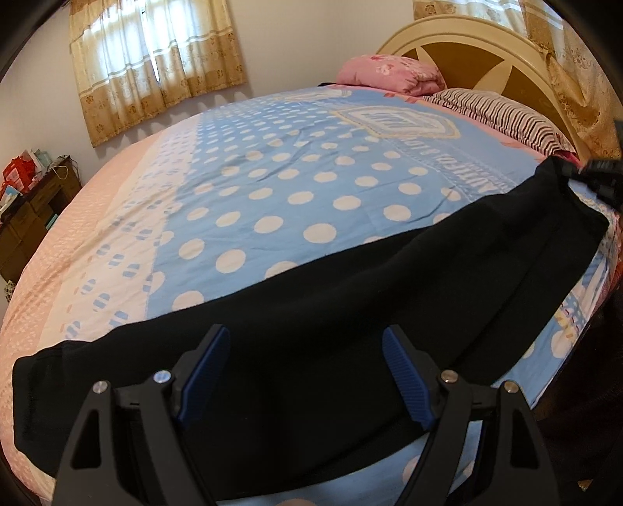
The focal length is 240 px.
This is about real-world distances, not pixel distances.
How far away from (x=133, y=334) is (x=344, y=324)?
13.8 cm

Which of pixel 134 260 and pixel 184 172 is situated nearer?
pixel 134 260

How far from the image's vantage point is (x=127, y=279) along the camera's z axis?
0.22 metres

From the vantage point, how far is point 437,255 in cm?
16.5

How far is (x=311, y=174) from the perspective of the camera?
0.31 m

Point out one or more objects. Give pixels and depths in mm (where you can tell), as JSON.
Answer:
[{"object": "cream headboard", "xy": [467, 43]}, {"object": "polka-dot blue cover", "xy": [292, 175], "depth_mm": 317}, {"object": "curtained window", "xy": [156, 58]}, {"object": "striped pillow", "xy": [498, 113]}, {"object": "pink pillow", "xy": [389, 72], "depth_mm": 793}, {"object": "wooden cabinet", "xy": [27, 218]}]

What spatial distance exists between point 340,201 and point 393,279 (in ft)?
0.45

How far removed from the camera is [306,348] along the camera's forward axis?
0.13 meters

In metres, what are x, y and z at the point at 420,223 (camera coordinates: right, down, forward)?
(0.118, -0.042, 0.220)

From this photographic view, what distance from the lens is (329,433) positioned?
0.11 meters

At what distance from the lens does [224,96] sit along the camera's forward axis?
5.388 feet

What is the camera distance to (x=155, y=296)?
0.645 ft

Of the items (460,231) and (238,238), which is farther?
(238,238)

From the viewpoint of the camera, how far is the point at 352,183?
0.28 meters

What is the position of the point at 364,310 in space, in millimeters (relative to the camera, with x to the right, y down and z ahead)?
(36, 27, 139)

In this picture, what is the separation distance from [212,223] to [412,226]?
8.65 inches

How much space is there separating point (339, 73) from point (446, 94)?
2.307ft

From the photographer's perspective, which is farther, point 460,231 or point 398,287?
point 460,231
